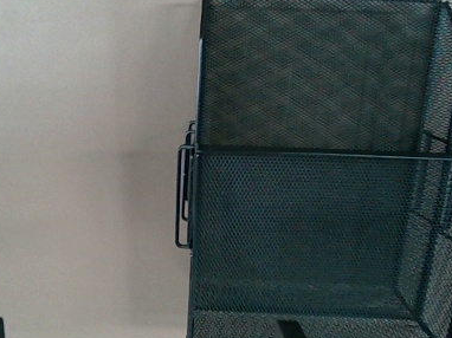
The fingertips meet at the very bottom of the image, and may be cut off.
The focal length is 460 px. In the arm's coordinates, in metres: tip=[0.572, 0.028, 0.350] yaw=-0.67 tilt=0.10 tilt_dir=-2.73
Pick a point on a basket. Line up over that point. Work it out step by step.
Basket: at (343, 187)
Where the gripper would land: (177, 153)
Gap right in the picture ~ 0.184 m
Gap up in the picture ~ -0.038 m
Picture right, in the arm's axes = (cos(yaw), sin(yaw)) = (cos(-0.67), sin(-0.67)) = (0.784, -0.621)
Picture up, in the arm's axes = (-sin(yaw), cos(yaw)) = (0.621, 0.784)
Move = gap right * picture right + gap up * picture up = 0.184 * (0.784, -0.621) + (-0.038) * (0.621, 0.784) = (0.121, -0.144) m
Goal = tip + move = (0.572, 0.028) + (0.121, -0.144) = (0.693, -0.116) m
Distance to move = sqrt(0.121**2 + (-0.144)**2) = 0.188 m
Already lined up (within 0.02 m)? 0.188 >= 0.02, so no
